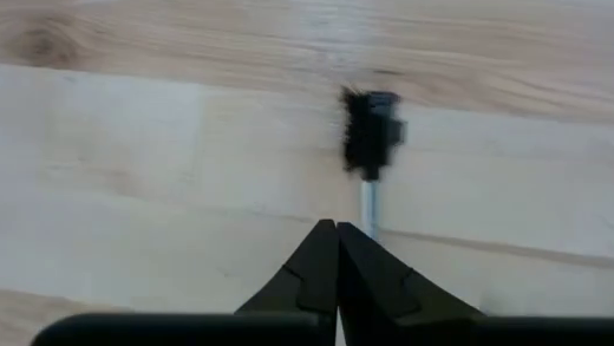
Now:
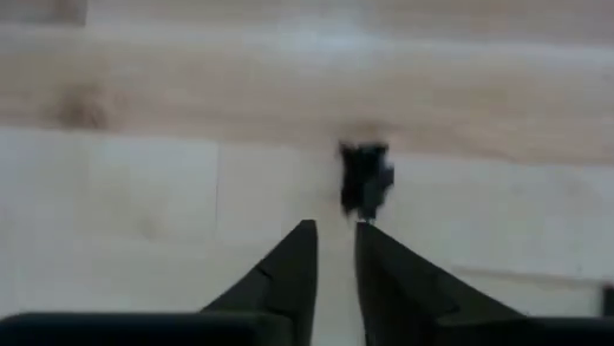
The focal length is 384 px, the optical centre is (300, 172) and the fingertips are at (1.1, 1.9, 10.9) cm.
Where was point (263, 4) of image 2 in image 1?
out of view
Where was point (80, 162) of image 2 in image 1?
[48, 105]
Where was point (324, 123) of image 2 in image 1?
[324, 68]
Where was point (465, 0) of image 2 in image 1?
out of view
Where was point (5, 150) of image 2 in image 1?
out of view
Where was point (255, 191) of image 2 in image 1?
[244, 145]
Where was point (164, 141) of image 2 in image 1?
[143, 83]
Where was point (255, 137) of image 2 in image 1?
[246, 82]
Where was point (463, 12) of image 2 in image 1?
out of view
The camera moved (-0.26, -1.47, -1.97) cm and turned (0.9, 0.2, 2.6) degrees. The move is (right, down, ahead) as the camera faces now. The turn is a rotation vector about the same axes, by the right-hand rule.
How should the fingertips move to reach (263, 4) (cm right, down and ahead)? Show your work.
In image 1: out of view, so can't triangulate
Estimated depth ~ 15.1 cm
Right of the camera = (x - centre x) * depth / focal length = (263 - 300) * 15.1 / 384 = -1.5 cm
Down from the camera = (y - centre y) * depth / focal length = (4 - 172) * 15.1 / 384 = -6.6 cm
From the fingertips = (right, down, depth) - fingertips = (-1.5, -6.6, 15.1) - (1.1, 1.9, 10.9) = (-2.6, -8.5, 4.2) cm
Between the fingers? no
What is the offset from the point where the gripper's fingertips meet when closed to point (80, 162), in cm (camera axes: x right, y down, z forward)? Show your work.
In image 1: (48, 105)
Lens distortion: small
With the camera's turn undone = (48, 105) rotated by (-0.9, -0.2, -2.6) degrees = (44, 123)
Disparity in y = 123 - 162 = -39 px
Pixels from centre = 123 - 172 = -49 px
Depth = (focal length * move down - pixels from centre * move ahead) / disparity = (384 * (-1.47) - (-49) * (-1.97)) / (-39) = (-564.48 - 96.53) / (-39) = -661.01 / (-39) = 16.9 cm
Right of the camera = (x - centre x) * depth / focal length = (80 - 300) * 16.9 / 384 = -9.7 cm
Down from the camera = (y - centre y) * depth / focal length = (162 - 172) * 16.9 / 384 = -0.4 cm
From the fingertips = (right, down, depth) - fingertips = (-9.7, -0.4, 16.9) - (1.1, 1.9, 10.9) = (-10.8, -2.3, 6.0) cm
Between the fingers? no
